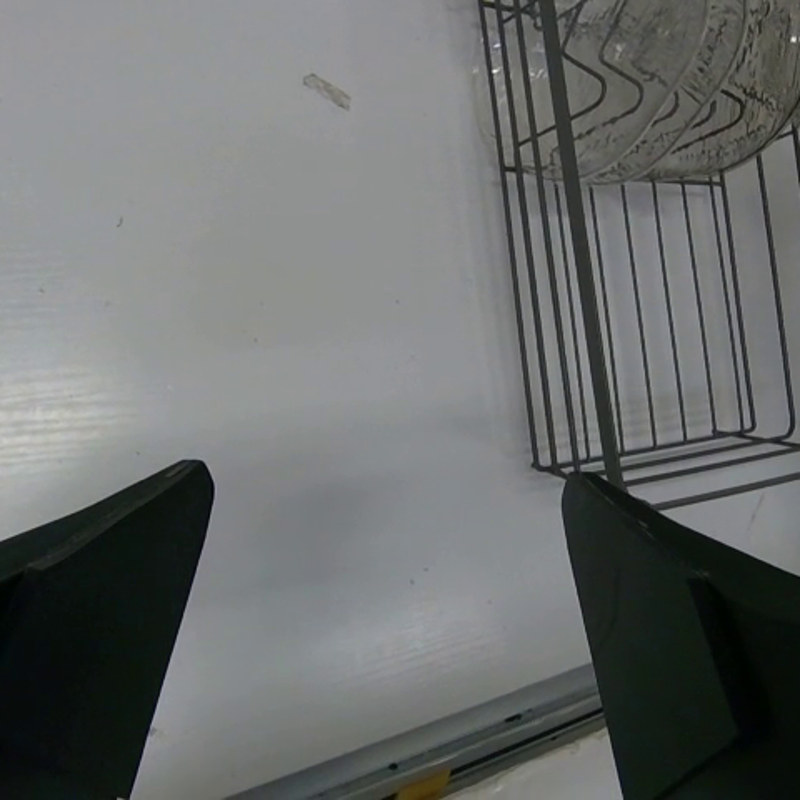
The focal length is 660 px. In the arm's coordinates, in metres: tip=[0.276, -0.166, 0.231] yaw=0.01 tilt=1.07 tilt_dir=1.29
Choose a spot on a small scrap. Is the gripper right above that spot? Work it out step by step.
Small scrap: pixel (327, 90)
Going straight down, the gripper lands at: (212, 479)
Error right in the image ~ 0.055 m
Error up in the image ~ 0.228 m
Image right, in the arm's axes = (cos(yaw), sin(yaw)) = (cos(0.01), sin(0.01)) = (1.000, 0.010)
Image up, in the arm's axes = (-sin(yaw), cos(yaw)) = (-0.010, 1.000)
Move = error right * image right + error up * image up = 0.055 * (1.000, 0.010) + 0.228 * (-0.010, 1.000) = (0.053, 0.229) m
Goal = tip + move = (0.276, -0.166) + (0.053, 0.229) = (0.329, 0.063) m
Length of the move = sqrt(0.053**2 + 0.229**2) = 0.235 m
Lined up (within 0.02 m)? 0.235 >= 0.02, so no
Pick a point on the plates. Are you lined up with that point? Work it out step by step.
Plates: pixel (660, 84)
Going straight down, the gripper lands at: (212, 479)
Error right in the image ~ 0.211 m
Error up in the image ~ 0.218 m
Image right, in the arm's axes = (cos(yaw), sin(yaw)) = (cos(0.01), sin(0.01)) = (1.000, 0.010)
Image up, in the arm's axes = (-sin(yaw), cos(yaw)) = (-0.010, 1.000)
Move = error right * image right + error up * image up = 0.211 * (1.000, 0.010) + 0.218 * (-0.010, 1.000) = (0.209, 0.220) m
Goal = tip + move = (0.276, -0.166) + (0.209, 0.220) = (0.485, 0.054) m
Length of the move = sqrt(0.209**2 + 0.220**2) = 0.303 m
Lined up (within 0.02 m)? 0.303 >= 0.02, so no
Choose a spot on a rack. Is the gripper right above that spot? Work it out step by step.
Rack: pixel (710, 450)
Going straight down, the gripper lands at: (212, 479)
Error right in the image ~ 0.371 m
Error up in the image ~ 0.023 m
Image right, in the arm's axes = (cos(yaw), sin(yaw)) = (cos(0.01), sin(0.01)) = (1.000, 0.010)
Image up, in the arm's axes = (-sin(yaw), cos(yaw)) = (-0.010, 1.000)
Move = error right * image right + error up * image up = 0.371 * (1.000, 0.010) + 0.023 * (-0.010, 1.000) = (0.371, 0.027) m
Goal = tip + move = (0.276, -0.166) + (0.371, 0.027) = (0.647, -0.139) m
Length of the move = sqrt(0.371**2 + 0.027**2) = 0.372 m
Lined up (within 0.02 m)? 0.372 >= 0.02, so no
